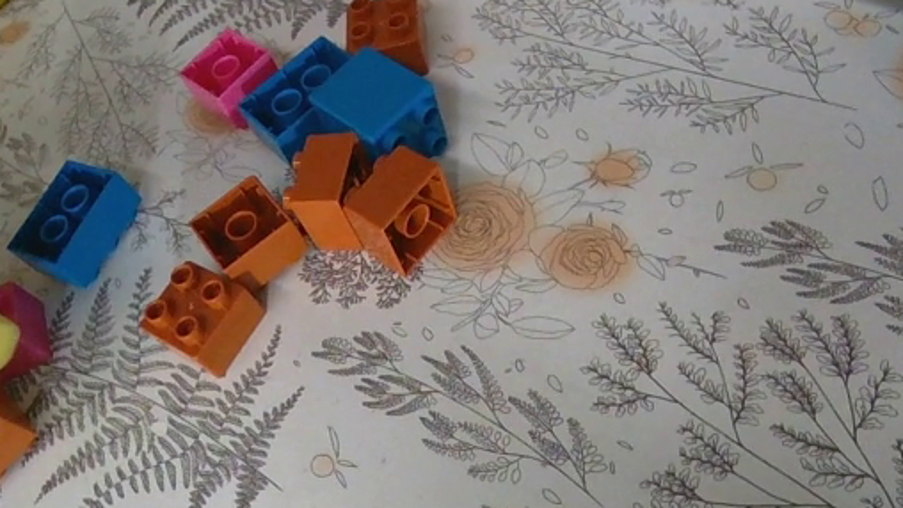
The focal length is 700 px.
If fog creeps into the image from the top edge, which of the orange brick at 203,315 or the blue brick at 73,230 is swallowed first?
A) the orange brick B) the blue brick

B

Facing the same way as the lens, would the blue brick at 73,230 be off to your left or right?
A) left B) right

A

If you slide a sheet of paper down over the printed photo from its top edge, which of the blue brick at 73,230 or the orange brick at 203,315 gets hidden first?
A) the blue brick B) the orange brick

A

